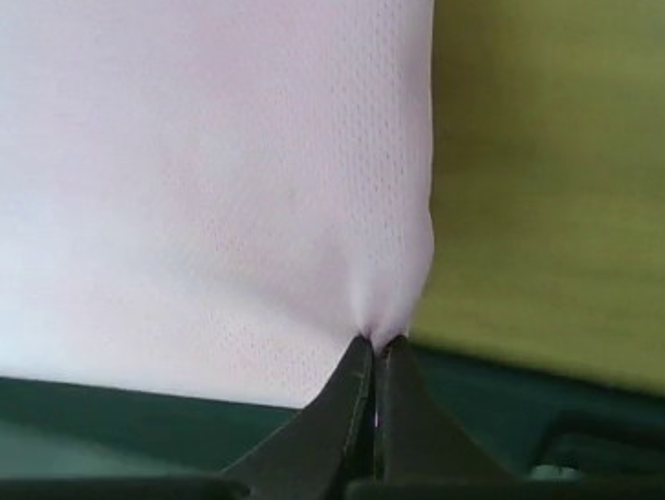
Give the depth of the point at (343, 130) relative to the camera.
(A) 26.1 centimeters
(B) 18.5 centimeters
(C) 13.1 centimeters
C
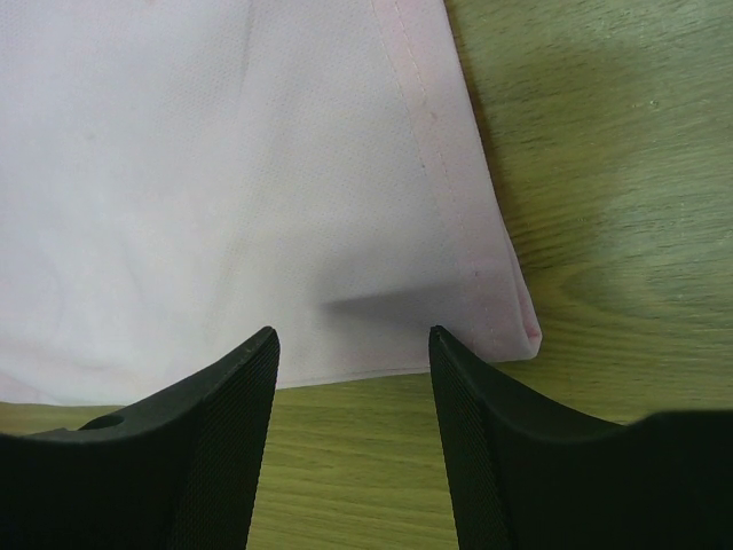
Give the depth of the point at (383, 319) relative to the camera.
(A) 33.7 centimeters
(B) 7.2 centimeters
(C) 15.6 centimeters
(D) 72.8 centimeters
C
